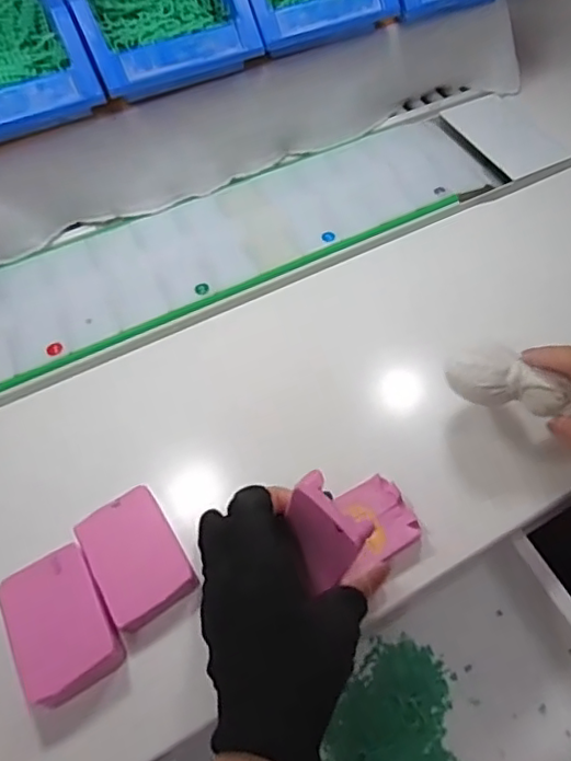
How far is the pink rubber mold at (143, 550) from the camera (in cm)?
36.5
